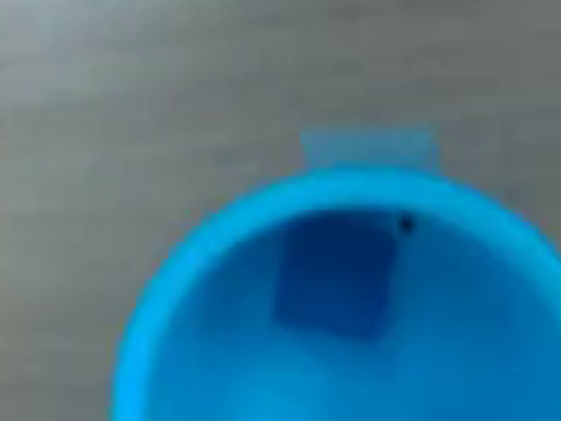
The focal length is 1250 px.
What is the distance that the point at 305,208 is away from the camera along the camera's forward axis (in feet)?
0.798

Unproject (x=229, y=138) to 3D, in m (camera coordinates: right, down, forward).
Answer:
(-0.013, -0.018, 0.315)

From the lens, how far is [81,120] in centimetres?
31.5

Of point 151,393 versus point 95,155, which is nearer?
point 151,393

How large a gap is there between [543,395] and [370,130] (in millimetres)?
80

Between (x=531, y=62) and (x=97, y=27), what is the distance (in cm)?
10.7

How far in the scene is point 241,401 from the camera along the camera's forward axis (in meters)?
0.316

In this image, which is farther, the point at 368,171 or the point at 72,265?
the point at 72,265

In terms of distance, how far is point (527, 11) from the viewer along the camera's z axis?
1.018ft

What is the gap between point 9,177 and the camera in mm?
317

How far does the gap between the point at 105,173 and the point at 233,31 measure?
0.048 m

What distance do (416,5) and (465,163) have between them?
41 millimetres

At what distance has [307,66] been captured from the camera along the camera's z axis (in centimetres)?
31.3

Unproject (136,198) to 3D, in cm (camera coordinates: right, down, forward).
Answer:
(-3.7, -0.3, 31.8)

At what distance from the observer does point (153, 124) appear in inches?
12.41

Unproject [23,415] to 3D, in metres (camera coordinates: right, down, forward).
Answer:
(-0.067, 0.054, 0.325)

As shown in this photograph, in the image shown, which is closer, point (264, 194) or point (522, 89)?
point (264, 194)

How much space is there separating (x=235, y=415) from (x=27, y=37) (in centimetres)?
10.8

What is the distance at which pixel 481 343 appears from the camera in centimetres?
31.0

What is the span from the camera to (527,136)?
1.031 ft
